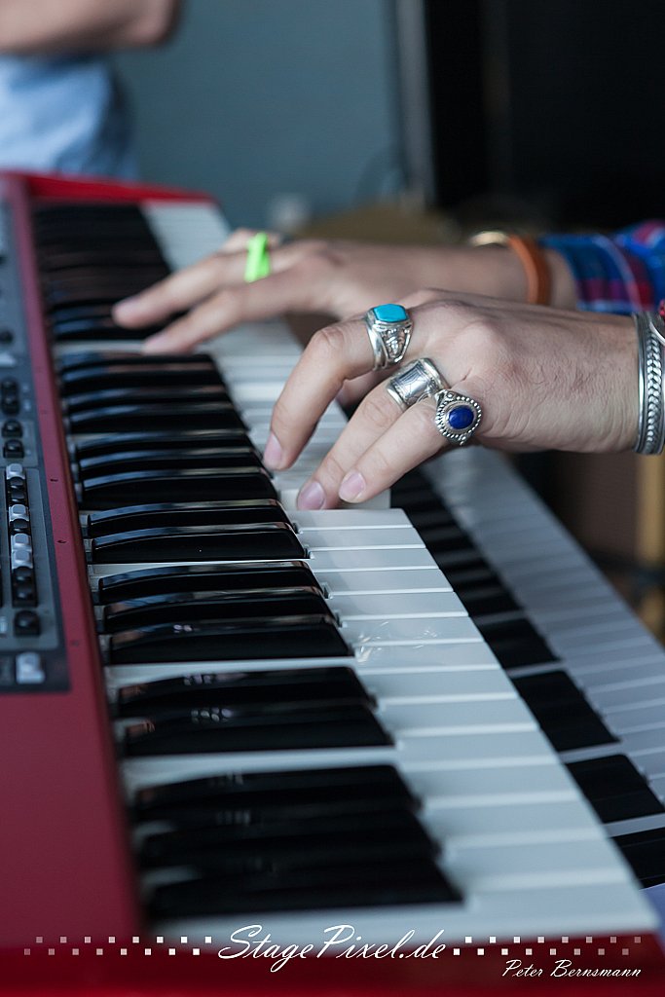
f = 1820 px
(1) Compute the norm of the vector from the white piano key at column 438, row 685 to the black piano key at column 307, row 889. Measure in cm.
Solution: 9.3 cm
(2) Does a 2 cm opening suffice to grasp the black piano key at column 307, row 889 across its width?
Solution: yes
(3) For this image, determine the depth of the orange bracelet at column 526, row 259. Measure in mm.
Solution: 907 mm
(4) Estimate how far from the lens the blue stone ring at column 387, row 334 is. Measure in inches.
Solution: 27.4 in
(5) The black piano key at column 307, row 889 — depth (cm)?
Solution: 50.3 cm
